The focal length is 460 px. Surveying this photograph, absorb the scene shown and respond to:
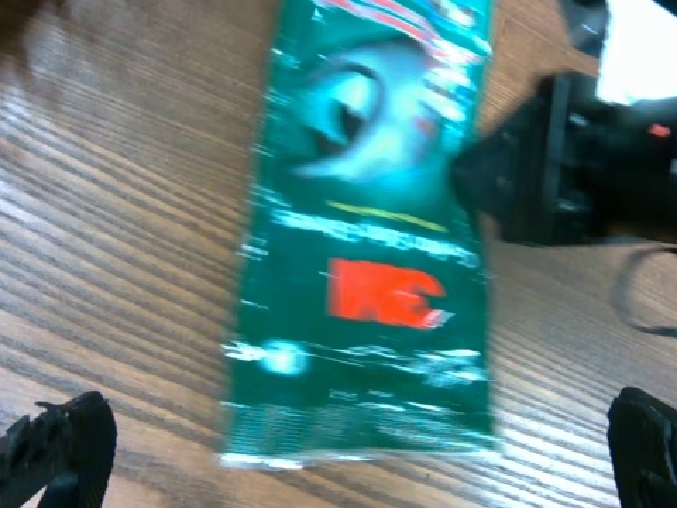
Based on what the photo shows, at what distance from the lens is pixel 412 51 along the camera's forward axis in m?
0.266

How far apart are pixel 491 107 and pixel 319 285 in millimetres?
177

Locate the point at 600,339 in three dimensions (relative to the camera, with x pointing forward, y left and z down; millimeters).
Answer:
(285, -171, 56)

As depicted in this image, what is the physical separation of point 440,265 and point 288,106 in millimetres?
117

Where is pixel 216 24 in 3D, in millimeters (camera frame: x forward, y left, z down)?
(251, 65, -124)

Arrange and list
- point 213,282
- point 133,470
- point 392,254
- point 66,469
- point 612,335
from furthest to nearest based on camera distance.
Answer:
point 612,335, point 392,254, point 213,282, point 133,470, point 66,469

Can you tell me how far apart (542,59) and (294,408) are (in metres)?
0.300

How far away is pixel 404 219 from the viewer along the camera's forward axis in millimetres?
245

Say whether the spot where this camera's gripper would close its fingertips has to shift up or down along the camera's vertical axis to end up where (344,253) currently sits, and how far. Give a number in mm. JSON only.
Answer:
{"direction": "up", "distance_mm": 34}

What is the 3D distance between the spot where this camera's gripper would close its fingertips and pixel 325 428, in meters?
0.126

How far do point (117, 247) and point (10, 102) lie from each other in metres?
0.079

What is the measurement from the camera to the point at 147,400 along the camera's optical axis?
199 millimetres

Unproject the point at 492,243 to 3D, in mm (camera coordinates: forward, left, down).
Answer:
(275, -95, -6)

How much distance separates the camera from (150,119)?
0.228 meters

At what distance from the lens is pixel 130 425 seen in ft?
0.317

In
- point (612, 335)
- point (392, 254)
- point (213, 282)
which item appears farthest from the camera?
point (612, 335)

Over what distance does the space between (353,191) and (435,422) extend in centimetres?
12.6

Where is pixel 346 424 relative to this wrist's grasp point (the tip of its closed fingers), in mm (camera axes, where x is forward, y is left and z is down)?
(120, 2, 46)

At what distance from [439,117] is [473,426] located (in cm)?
17.3

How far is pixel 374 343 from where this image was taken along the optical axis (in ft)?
0.744

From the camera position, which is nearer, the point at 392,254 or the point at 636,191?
the point at 636,191

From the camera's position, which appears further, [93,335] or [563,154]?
[93,335]

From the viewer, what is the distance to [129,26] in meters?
0.236

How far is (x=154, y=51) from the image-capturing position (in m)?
0.236

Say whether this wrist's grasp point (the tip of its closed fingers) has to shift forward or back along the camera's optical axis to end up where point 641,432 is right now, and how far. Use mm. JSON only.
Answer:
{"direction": "back", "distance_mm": 18}

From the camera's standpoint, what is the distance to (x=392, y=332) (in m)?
0.231
